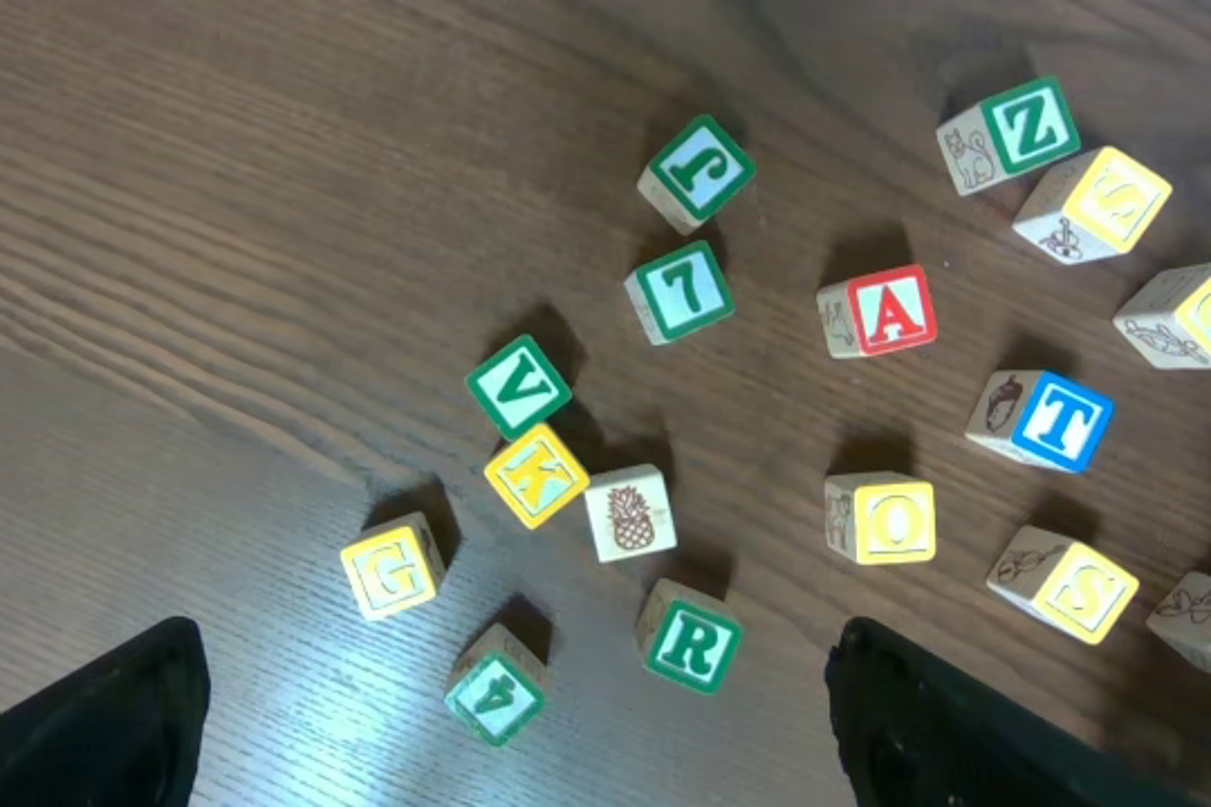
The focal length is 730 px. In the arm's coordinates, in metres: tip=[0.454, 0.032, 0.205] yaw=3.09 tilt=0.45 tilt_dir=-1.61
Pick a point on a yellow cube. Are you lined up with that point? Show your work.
Yellow cube: pixel (539, 478)
Going straight down, the gripper lands at: (510, 489)
Gap right in the picture: about 0.011 m
Gap up in the picture: about 0.005 m
Picture right, in the arm's axes = (cos(yaw), sin(yaw)) = (cos(3.09), sin(3.09)) = (-0.999, 0.052)
Picture up, in the arm's axes = (-sin(yaw), cos(yaw)) = (-0.052, -0.999)
Move = gap right * picture right + gap up * picture up = 0.011 * (-0.999, 0.052) + 0.005 * (-0.052, -0.999) = (-0.011, -0.004) m
Target = tip + move = (0.454, 0.032) + (-0.011, -0.004) = (0.443, 0.028) m
Distance to move = sqrt((-0.011)^2 + (-0.004)^2) = 0.012 m
Lined up (within 0.02 m)? 0.012 < 0.02, so yes
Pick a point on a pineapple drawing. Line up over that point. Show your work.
Pineapple drawing: pixel (633, 534)
Going straight down, the gripper lands at: (510, 489)
Gap right in the picture: about 0.047 m
Gap up in the picture: about -0.017 m
Picture right, in the arm's axes = (cos(yaw), sin(yaw)) = (cos(3.09), sin(3.09)) = (-0.999, 0.052)
Picture up, in the arm's axes = (-sin(yaw), cos(yaw)) = (-0.052, -0.999)
Move = gap right * picture right + gap up * picture up = 0.047 * (-0.999, 0.052) + (-0.017) * (-0.052, -0.999) = (-0.046, 0.019) m
Target = tip + move = (0.454, 0.032) + (-0.046, 0.019) = (0.408, 0.051) m
Distance to move = sqrt((-0.046)^2 + 0.019^2) = 0.050 m
Lined up before the move (within 0.02 m)? 0.050 >= 0.02, so no
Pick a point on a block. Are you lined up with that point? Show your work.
Block: pixel (1052, 574)
Going straight down, the gripper lands at: (510, 489)
Gap right in the picture: about 0.205 m
Gap up in the picture: about -0.029 m
Picture right, in the arm's axes = (cos(yaw), sin(yaw)) = (cos(3.09), sin(3.09)) = (-0.999, 0.052)
Picture up, in the arm's axes = (-sin(yaw), cos(yaw)) = (-0.052, -0.999)
Move = gap right * picture right + gap up * picture up = 0.205 * (-0.999, 0.052) + (-0.029) * (-0.052, -0.999) = (-0.203, 0.040) m
Target = tip + move = (0.454, 0.032) + (-0.203, 0.040) = (0.251, 0.072) m
Distance to move = sqrt((-0.203)^2 + 0.040^2) = 0.207 m
Lined up (within 0.02 m)? 0.207 >= 0.02, so no
